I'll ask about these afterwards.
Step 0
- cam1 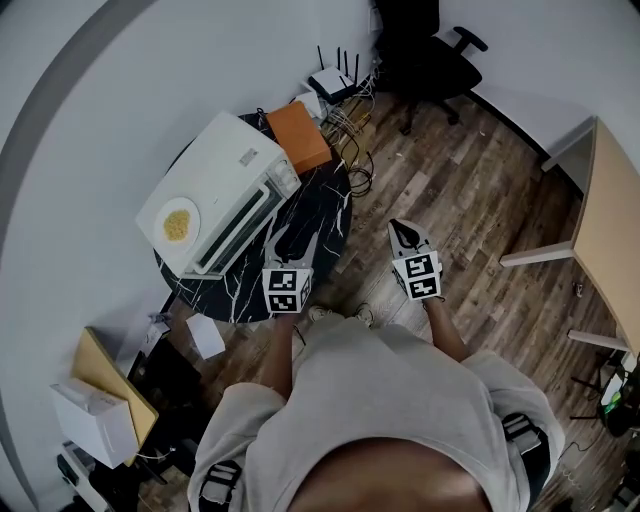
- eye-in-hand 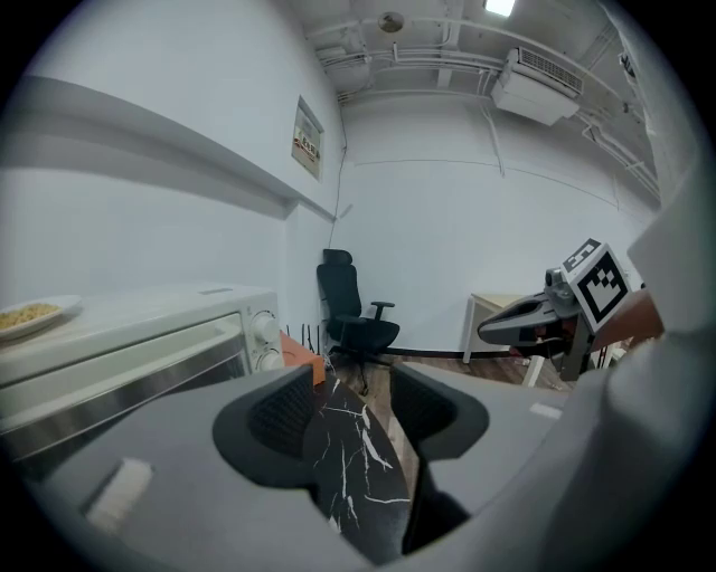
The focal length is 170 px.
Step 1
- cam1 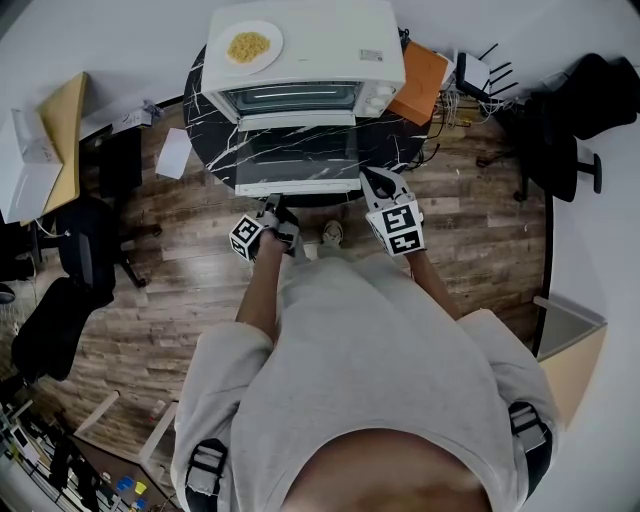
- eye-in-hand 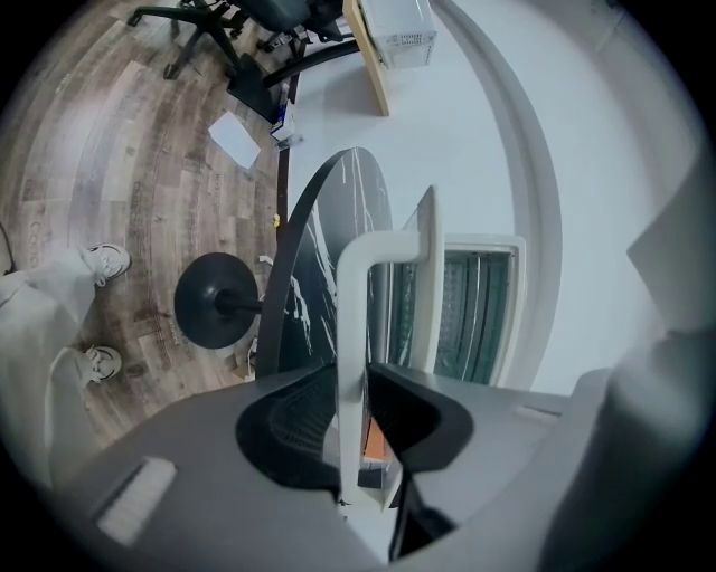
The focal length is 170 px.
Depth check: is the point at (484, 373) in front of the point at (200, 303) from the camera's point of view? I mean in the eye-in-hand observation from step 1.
Yes.
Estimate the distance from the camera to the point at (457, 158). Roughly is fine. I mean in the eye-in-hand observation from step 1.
Somewhere near 2 ft.
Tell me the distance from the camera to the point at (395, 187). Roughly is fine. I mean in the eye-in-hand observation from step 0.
5 ft from the camera.
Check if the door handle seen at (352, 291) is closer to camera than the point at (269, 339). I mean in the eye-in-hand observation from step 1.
No.
